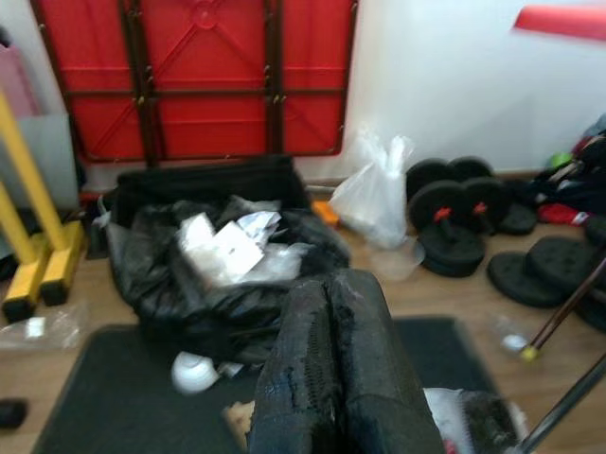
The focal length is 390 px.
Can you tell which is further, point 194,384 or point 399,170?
point 399,170

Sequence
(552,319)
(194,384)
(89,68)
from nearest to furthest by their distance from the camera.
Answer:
(194,384) < (552,319) < (89,68)

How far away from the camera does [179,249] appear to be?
0.90 metres

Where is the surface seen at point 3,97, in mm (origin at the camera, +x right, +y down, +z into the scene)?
(-689, -289, 865)

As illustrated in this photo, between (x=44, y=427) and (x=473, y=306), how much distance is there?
3.414 ft

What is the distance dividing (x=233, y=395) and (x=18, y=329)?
53.3 centimetres

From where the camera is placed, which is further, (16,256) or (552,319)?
(16,256)

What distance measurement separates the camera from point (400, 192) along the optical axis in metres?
1.21

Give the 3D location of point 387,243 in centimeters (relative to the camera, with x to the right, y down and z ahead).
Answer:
(25.6, 5.7, 122.3)

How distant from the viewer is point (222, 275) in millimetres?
873

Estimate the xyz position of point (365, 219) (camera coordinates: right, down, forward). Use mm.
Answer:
(191, -19, 1252)

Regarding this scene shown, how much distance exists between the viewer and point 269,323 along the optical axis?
833 millimetres

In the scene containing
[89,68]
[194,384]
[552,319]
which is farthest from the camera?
[89,68]

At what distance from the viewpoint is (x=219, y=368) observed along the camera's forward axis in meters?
0.84

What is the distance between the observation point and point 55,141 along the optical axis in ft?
3.34

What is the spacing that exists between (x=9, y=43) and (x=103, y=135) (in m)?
0.31

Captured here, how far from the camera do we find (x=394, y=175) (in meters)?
1.20

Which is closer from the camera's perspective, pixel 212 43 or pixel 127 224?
pixel 127 224

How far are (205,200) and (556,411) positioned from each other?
34.34 inches

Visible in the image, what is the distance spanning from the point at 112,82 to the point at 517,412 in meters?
1.29

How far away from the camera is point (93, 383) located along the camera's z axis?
0.83m

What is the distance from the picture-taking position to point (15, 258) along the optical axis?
1.09 meters

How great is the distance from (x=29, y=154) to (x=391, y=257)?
3.368 ft
